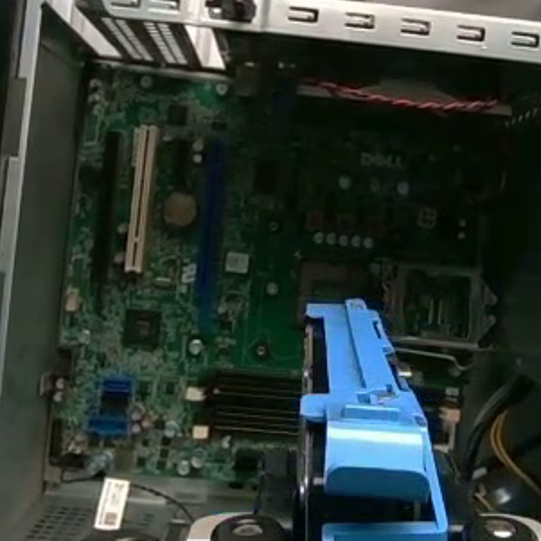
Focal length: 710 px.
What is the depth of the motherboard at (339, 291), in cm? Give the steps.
True size ≈ 24.7 cm
Opposite edges: (69, 263), (490, 307)
Size in the image = √((490 − 69)² + (307 − 263)²) = 423 px
Depth = focal length × true size ÷ size in the image = 710 × 24.7 ÷ 423 = 41.5 cm
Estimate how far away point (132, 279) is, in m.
0.420
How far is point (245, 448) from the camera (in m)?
0.420
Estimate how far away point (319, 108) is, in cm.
42.9
